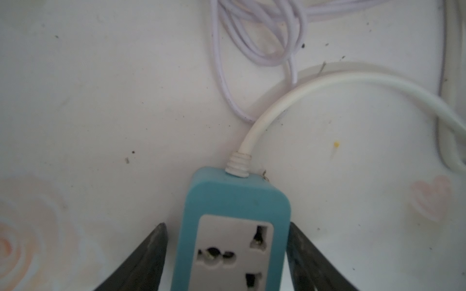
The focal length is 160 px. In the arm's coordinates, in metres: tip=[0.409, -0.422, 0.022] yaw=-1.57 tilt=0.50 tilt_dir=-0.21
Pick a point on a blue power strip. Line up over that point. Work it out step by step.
Blue power strip: pixel (222, 194)
Going straight down, the gripper lands at: (228, 233)
Gap right in the image ~ -0.005 m
Gap up in the image ~ 0.027 m
Image right, in the arm's axes = (cos(yaw), sin(yaw)) = (cos(-1.57), sin(-1.57)) = (0.001, -1.000)
Image up, in the arm's axes = (-sin(yaw), cos(yaw)) = (1.000, 0.001)
Move = gap right * image right + gap up * image up = -0.005 * (0.001, -1.000) + 0.027 * (1.000, 0.001) = (0.027, 0.005) m
New position = tip + move = (0.409, -0.422) + (0.027, 0.005) = (0.436, -0.417) m
Distance to move = sqrt(0.027**2 + 0.005**2) = 0.027 m
Lined up before the move (within 0.02 m)? 0.027 >= 0.02, so no
